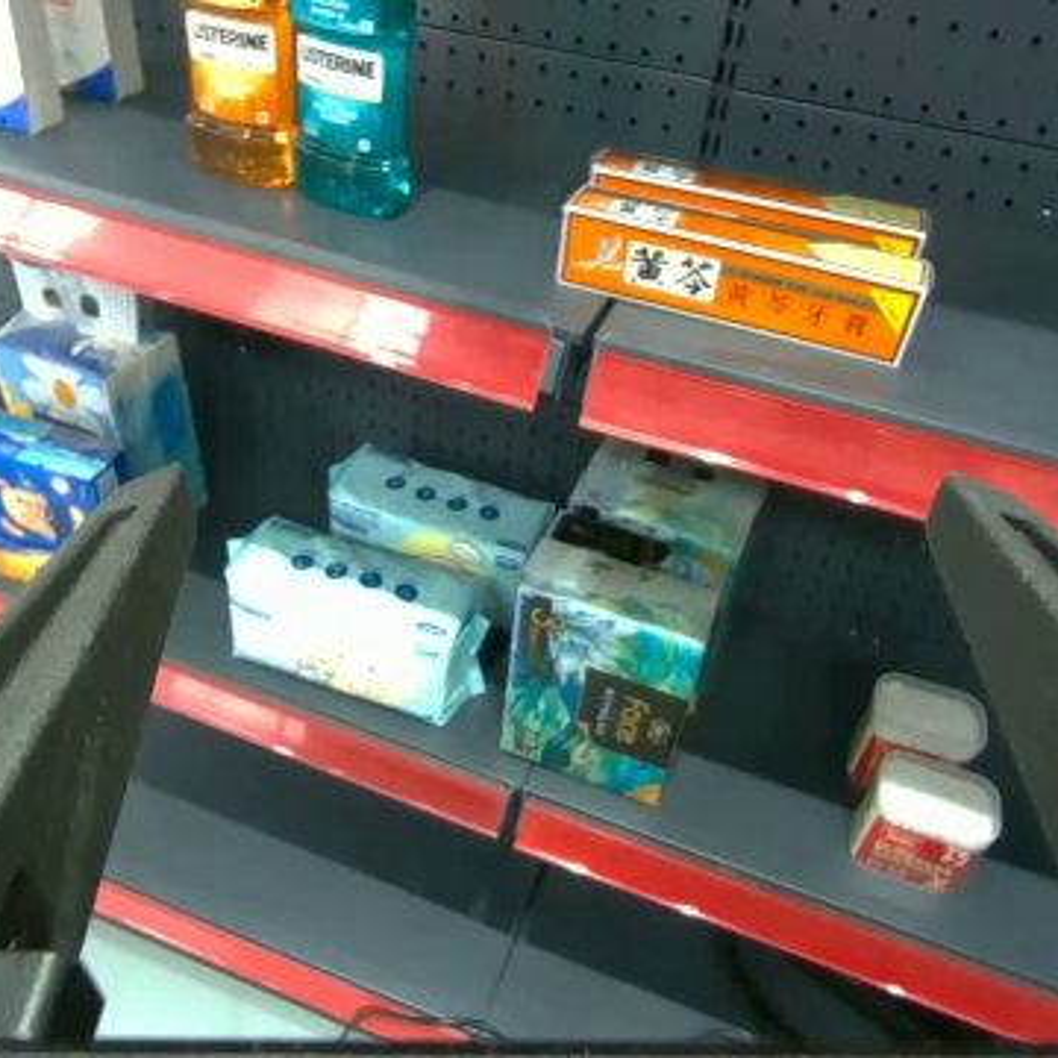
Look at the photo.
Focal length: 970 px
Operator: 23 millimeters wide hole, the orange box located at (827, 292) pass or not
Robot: no
